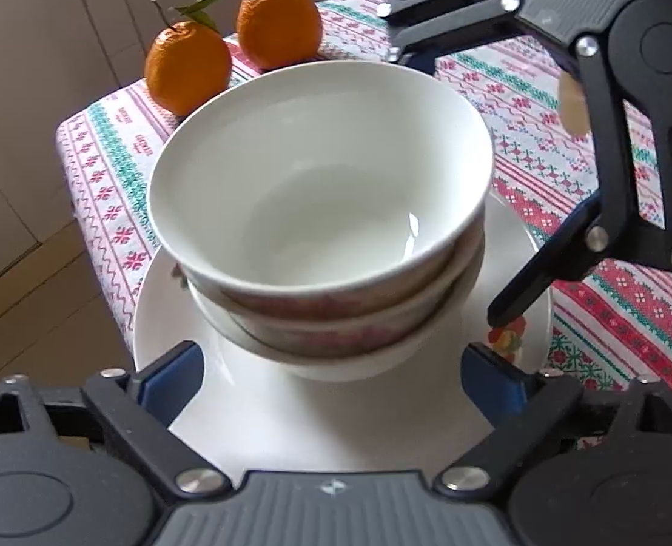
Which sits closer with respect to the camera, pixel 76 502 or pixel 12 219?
pixel 76 502

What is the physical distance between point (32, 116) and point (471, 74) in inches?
35.34

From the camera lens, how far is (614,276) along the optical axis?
0.222 metres

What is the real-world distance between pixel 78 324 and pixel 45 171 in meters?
0.368

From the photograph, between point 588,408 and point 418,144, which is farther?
point 418,144

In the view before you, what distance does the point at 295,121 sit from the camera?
0.164 metres

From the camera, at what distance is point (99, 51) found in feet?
2.608

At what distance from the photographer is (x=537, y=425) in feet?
0.261

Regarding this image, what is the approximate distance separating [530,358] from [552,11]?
130 mm

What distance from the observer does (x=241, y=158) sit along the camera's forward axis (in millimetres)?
156

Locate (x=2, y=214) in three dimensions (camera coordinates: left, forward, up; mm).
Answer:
(785, 848, 123)

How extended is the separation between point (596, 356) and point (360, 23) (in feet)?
1.391

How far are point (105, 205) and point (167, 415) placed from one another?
0.252 meters

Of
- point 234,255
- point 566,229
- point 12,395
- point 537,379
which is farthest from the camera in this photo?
point 234,255

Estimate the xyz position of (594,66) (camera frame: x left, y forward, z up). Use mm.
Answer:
(-83, 115, 64)

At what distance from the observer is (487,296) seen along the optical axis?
198 mm

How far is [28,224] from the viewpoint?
0.913 metres

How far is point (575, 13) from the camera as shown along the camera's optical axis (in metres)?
0.119

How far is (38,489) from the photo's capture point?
0.169 ft

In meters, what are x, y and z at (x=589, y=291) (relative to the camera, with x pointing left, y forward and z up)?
(-0.139, 0.220, -0.012)

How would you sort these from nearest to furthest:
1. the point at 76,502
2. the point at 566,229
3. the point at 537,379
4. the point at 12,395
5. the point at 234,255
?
the point at 76,502 < the point at 12,395 < the point at 537,379 < the point at 566,229 < the point at 234,255

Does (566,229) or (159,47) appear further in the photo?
(159,47)

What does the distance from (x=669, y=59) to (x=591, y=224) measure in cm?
5.9
